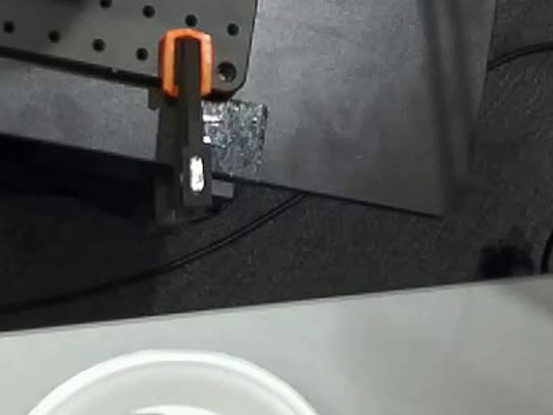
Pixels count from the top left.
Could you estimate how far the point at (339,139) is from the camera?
0.64 meters
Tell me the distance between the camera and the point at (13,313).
1.34 meters
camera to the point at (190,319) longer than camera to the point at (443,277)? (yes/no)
No
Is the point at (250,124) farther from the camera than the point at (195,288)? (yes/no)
No
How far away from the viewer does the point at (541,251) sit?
1.53 meters
